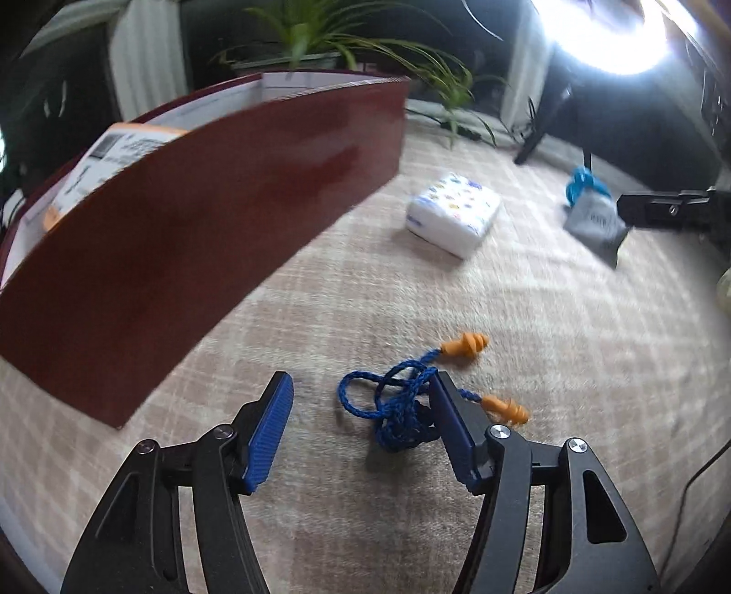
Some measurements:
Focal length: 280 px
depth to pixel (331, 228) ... 20 centimeters
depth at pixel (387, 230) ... 20 centimeters
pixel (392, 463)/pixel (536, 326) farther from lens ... pixel (536, 326)
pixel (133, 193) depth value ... 7 centimeters
